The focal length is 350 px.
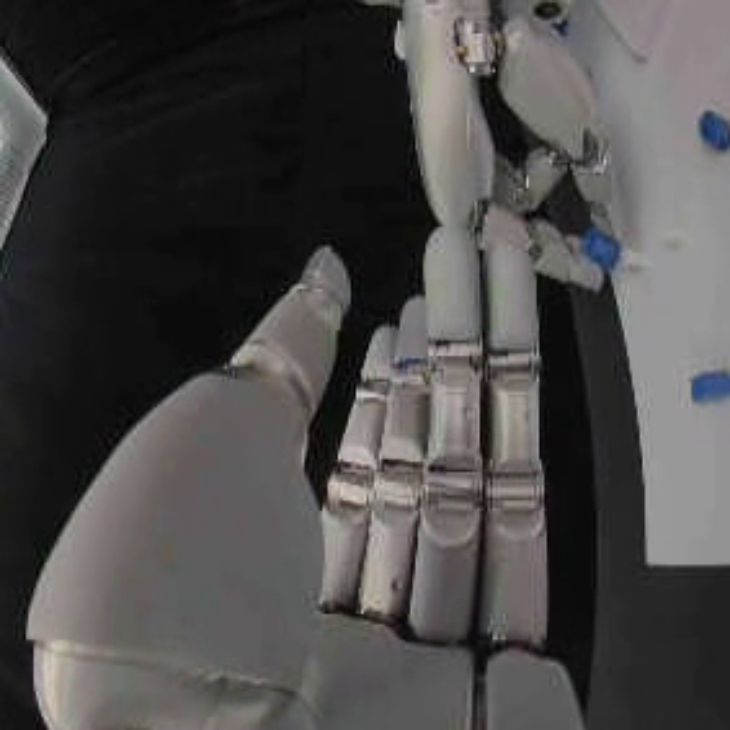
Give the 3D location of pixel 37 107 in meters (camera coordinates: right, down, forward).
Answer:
(-1.493, -1.087, 1.077)

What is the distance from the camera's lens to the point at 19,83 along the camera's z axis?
95.7 cm

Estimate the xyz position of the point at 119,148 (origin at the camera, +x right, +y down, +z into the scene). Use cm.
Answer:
(-84.2, -66.4, 100.5)

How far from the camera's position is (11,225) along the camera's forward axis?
965 mm

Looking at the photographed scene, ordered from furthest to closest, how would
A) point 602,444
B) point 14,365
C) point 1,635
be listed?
point 14,365
point 1,635
point 602,444

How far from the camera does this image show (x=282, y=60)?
104.6 cm

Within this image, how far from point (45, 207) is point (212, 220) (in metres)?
0.859

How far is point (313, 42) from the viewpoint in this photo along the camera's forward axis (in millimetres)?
1066

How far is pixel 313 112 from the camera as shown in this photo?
3.059ft

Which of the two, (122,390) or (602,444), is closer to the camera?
(602,444)

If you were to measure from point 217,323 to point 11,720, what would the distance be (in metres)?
0.983

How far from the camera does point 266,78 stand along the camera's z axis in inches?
40.02

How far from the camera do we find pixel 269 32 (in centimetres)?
112.5

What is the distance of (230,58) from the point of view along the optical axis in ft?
3.581

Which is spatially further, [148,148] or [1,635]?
[148,148]

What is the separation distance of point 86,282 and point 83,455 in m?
0.434

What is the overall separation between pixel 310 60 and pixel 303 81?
0.333 feet

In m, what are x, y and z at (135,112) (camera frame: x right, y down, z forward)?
(-0.831, -0.820, 1.066)

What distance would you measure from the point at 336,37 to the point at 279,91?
0.298m

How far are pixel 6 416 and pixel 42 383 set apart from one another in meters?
0.176

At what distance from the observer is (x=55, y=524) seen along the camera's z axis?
59.0 cm

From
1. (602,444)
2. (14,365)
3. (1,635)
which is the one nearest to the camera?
(602,444)
